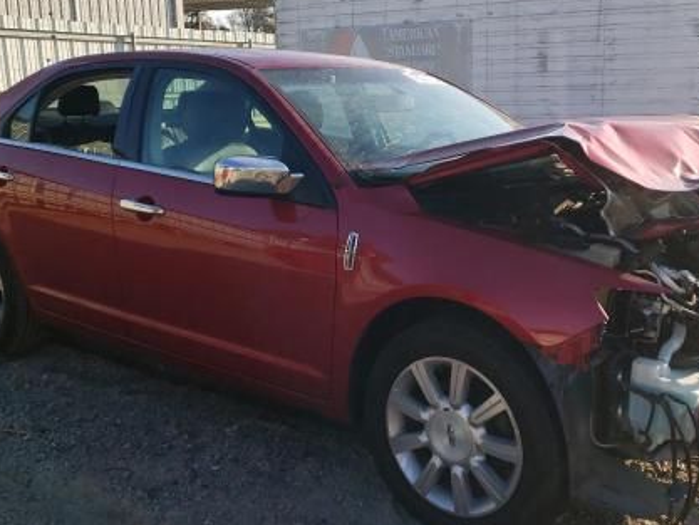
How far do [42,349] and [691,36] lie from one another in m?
7.48

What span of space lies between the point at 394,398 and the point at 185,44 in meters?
15.7

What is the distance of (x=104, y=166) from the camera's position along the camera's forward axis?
419cm

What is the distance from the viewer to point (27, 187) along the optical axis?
15.0ft

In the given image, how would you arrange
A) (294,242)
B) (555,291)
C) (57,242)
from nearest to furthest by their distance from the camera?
(555,291) → (294,242) → (57,242)

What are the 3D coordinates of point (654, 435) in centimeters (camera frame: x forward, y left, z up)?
(271, -100, -57)

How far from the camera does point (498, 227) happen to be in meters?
3.00

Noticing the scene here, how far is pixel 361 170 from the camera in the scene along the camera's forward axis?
339cm

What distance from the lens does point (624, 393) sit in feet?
8.98

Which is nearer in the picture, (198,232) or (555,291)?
(555,291)

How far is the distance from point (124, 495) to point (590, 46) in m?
8.16

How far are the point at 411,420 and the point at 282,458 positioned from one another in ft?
2.72

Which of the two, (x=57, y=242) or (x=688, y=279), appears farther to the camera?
(x=57, y=242)

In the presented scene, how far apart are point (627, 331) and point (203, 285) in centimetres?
185

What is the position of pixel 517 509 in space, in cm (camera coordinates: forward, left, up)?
(288, -58, -85)

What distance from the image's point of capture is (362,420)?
338 cm

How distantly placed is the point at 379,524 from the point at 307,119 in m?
1.67

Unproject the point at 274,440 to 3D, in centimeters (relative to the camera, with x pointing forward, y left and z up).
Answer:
(394, 35, -82)

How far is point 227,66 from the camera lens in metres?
3.88

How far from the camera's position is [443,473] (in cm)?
315

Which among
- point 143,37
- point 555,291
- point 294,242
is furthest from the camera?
point 143,37

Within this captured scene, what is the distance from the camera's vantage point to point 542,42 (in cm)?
1017

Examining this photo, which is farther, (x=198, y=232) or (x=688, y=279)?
(x=198, y=232)
